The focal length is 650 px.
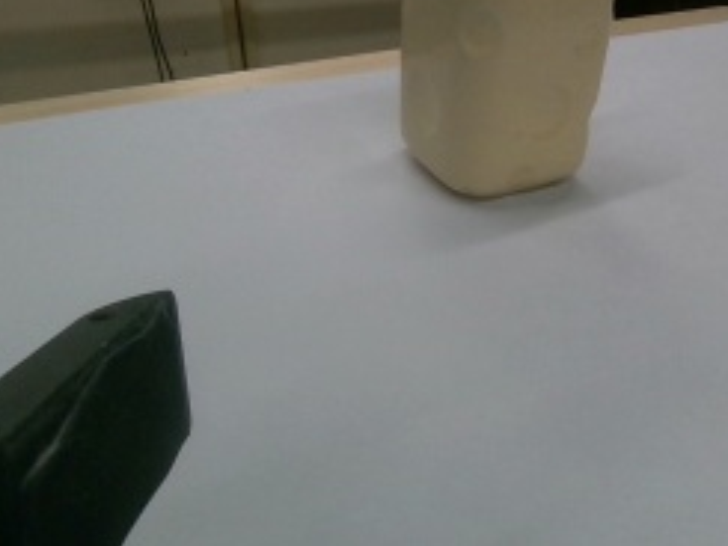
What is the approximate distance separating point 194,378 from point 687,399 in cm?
17.0

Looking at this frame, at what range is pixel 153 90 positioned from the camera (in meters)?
0.50

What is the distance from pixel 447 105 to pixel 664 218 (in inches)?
4.74

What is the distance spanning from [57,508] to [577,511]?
15.2 cm

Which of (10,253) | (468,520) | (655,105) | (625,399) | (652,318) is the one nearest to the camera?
(468,520)

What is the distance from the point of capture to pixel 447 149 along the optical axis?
12.07 inches

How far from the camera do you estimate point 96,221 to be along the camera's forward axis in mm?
312

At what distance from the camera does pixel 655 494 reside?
7.20 inches

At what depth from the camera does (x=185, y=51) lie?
1.44 meters

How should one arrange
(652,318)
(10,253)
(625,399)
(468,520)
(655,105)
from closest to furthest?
(468,520) → (625,399) → (652,318) → (10,253) → (655,105)

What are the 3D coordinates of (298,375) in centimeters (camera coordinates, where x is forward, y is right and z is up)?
(22.7, -2.2, -3.6)

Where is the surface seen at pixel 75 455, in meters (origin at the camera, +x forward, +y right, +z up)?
(0.069, -0.030, -0.019)

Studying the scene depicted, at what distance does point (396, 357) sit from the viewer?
0.23 metres

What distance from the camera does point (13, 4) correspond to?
1.25 m

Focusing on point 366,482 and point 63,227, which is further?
point 63,227

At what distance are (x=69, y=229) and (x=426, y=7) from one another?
191 mm

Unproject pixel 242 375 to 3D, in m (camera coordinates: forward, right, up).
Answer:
(0.228, -0.042, -0.036)

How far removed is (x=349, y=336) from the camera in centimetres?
24.2

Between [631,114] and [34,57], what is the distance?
1253mm

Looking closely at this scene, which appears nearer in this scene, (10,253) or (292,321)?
(292,321)

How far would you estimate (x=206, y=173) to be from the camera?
34.7 cm

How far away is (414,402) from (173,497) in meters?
0.08

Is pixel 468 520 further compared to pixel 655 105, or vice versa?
pixel 655 105
